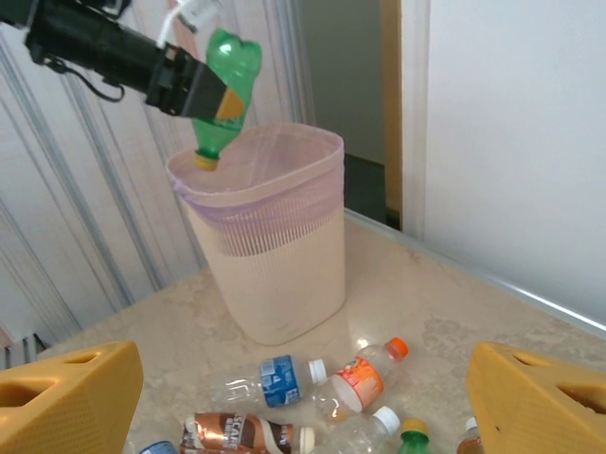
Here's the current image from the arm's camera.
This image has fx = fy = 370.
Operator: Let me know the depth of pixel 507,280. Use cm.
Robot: Approximately 68.4 cm.
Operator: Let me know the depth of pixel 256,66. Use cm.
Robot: Approximately 41.7 cm.
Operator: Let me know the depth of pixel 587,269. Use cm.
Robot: Approximately 62.1 cm.
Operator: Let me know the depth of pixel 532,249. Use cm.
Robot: Approximately 68.8 cm.
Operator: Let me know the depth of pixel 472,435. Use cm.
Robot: Approximately 43.5 cm.
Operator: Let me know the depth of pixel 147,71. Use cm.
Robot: Approximately 37.2 cm.
